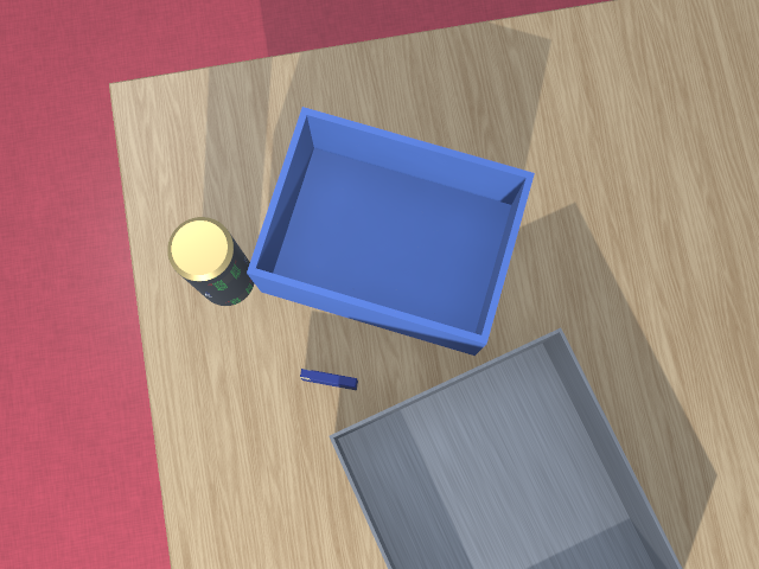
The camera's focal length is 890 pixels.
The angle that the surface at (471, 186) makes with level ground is 90 deg.
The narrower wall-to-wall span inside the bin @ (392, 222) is 14.2 cm.
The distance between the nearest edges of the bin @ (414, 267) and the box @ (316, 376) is 5.4 cm.
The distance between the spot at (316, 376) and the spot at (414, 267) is 14.2 cm.
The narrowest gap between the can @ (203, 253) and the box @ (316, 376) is 8.9 cm.
